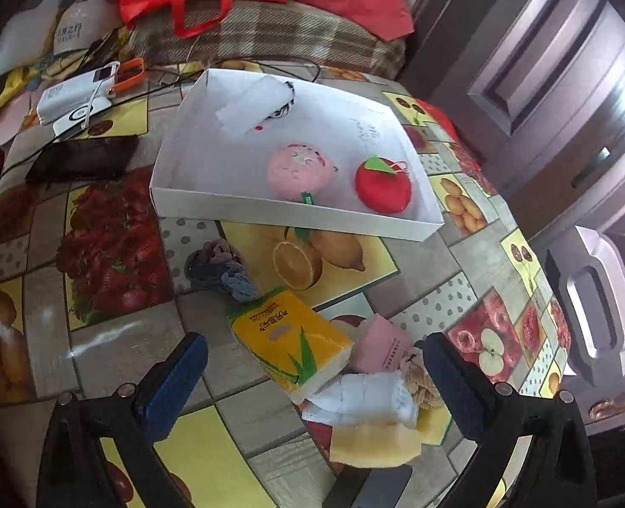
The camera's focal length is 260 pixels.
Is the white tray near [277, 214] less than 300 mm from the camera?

yes

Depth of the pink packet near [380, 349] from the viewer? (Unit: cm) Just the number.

18.7

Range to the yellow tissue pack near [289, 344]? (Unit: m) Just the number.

0.147

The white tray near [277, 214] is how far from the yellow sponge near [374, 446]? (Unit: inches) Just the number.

7.5

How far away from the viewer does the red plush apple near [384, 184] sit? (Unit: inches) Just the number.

10.0

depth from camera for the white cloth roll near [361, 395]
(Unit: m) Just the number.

0.150

